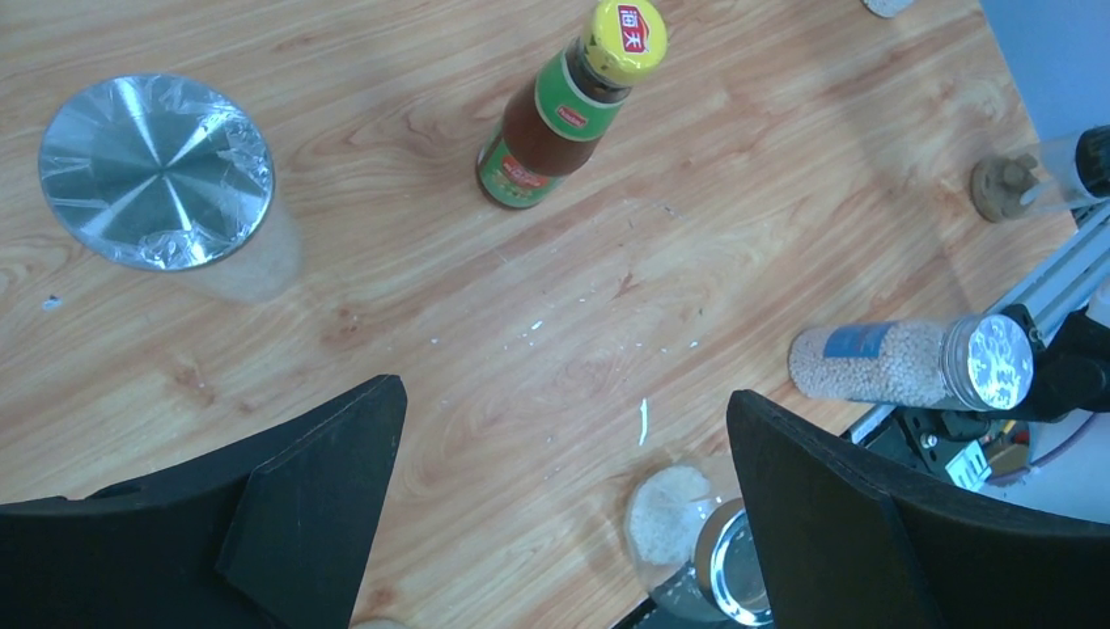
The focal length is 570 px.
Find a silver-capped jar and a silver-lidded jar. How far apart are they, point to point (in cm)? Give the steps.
Silver-capped jar: at (953, 366), depth ≈ 33.2 cm
Silver-lidded jar: at (156, 163), depth ≈ 19.0 cm
Gap in the image plane ≈ 37.8 cm
Depth gap = 33.2 − 19.0 = 14.2 cm
Distance = √(gap in the image plane² + depth gap²) = √(37.8² + 14.2²) = 40.4 cm
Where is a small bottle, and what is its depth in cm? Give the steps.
Location: (560, 110)
Opposite edges: (540, 73), (604, 133)
Size in the image = √((604 − 540)² + (133 − 73)²) = 88 px
Real size ≈ 4.0 cm
Distance = focal length × real size / size in the image = 570 × 4.0 / 88 = 25.9 cm
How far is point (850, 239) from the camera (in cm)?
49.4
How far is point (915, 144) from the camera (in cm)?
53.0
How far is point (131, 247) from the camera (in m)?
0.186
